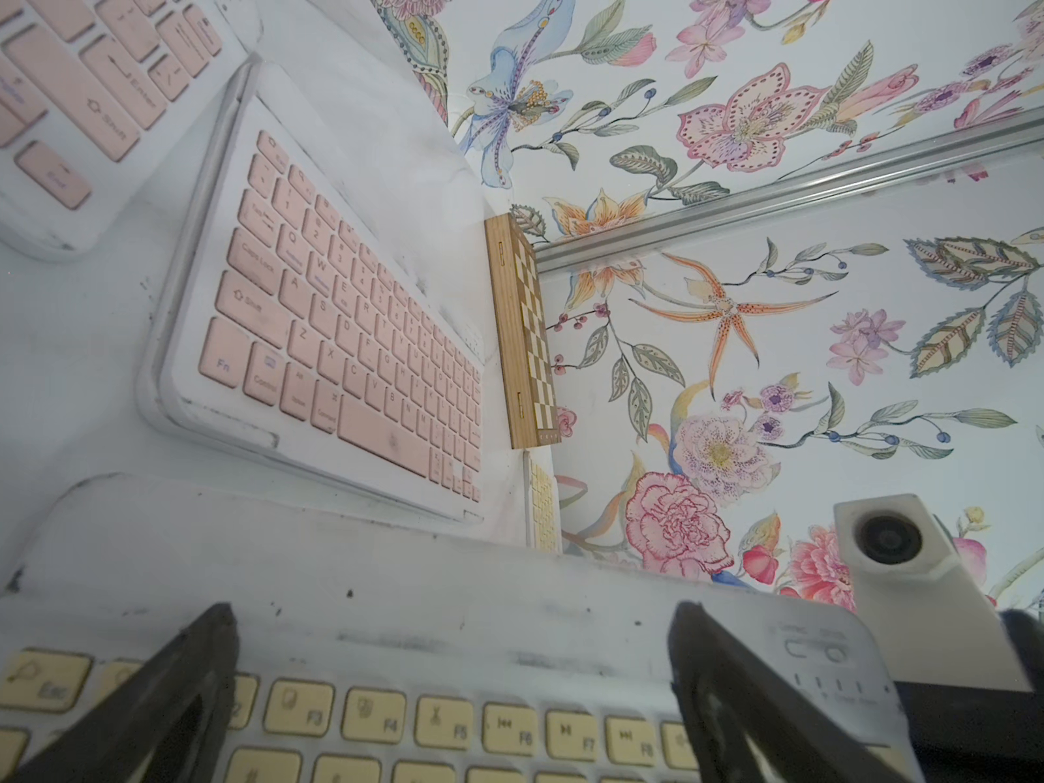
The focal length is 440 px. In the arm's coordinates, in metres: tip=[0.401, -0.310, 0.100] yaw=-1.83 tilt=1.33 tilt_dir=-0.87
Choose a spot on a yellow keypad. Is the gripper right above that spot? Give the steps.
Yellow keypad: pixel (42, 678)
Where the gripper would land: (184, 626)
Error right in the image ≈ -0.044 m
Error up in the image ≈ -0.007 m
Image right, in the arm's axes = (cos(yaw), sin(yaw)) = (cos(-1.83), sin(-1.83)) = (-0.256, -0.967)
Image up, in the arm's axes = (-sin(yaw), cos(yaw)) = (0.967, -0.256)
Move = error right · image right + error up · image up = -0.044 · (-0.256, -0.967) + (-0.007) · (0.967, -0.256) = (0.004, 0.044) m
Goal = tip + move = (0.401, -0.310) + (0.004, 0.044) = (0.405, -0.266) m
Length of the move = √(0.004² + 0.044²) = 0.044 m
Lined up (within 0.02 m)? 0.044 ≥ 0.02, so no
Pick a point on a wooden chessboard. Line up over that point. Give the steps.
Wooden chessboard: pixel (512, 259)
Where the gripper would land: (184, 626)
Error right in the image ≈ 0.265 m
Error up in the image ≈ 0.324 m
Image right, in the arm's axes = (cos(yaw), sin(yaw)) = (cos(-1.83), sin(-1.83)) = (-0.256, -0.967)
Image up, in the arm's axes = (-sin(yaw), cos(yaw)) = (0.967, -0.256)
Move = error right · image right + error up · image up = 0.265 · (-0.256, -0.967) + 0.324 · (0.967, -0.256) = (0.245, -0.339) m
Goal = tip + move = (0.401, -0.310) + (0.245, -0.339) = (0.646, -0.649) m
Length of the move = √(0.245² + (-0.339)²) = 0.418 m
Lined up already (within 0.02 m)? 0.418 ≥ 0.02, so no
